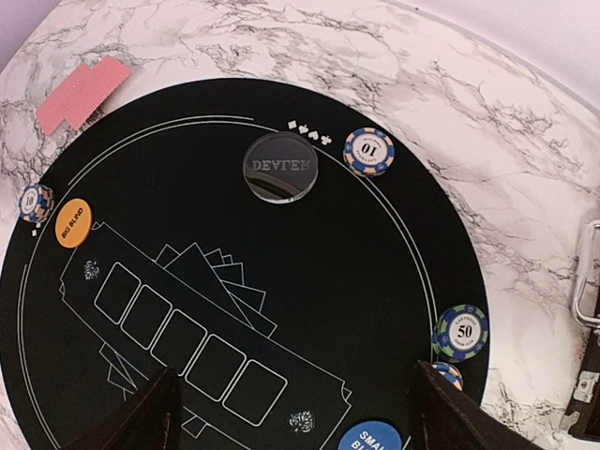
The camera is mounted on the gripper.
Starting above the orange Big Blind button at (73, 220), does the gripper need to move left in the image to reach the blue button at (373, 435)?
(a) no (b) yes
Answer:
a
Is pulling the blue button at (373, 435) to the right in the photo a way to move it away from the orange Big Blind button at (73, 220)?
(a) yes (b) no
Answer:
a
